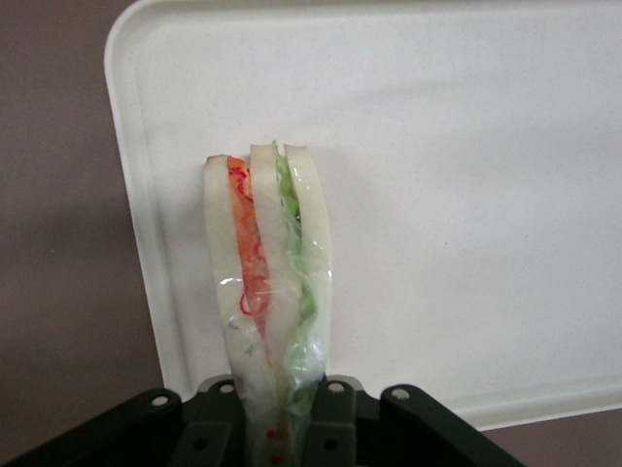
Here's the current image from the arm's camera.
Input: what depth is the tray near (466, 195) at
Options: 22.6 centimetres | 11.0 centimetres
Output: 22.6 centimetres
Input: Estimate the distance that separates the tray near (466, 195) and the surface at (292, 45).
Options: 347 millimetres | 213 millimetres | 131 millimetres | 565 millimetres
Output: 131 millimetres
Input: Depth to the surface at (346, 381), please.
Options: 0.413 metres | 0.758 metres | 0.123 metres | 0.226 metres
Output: 0.123 metres
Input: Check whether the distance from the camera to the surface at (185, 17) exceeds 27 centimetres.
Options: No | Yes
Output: No
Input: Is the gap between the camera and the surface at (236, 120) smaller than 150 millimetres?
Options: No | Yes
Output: No
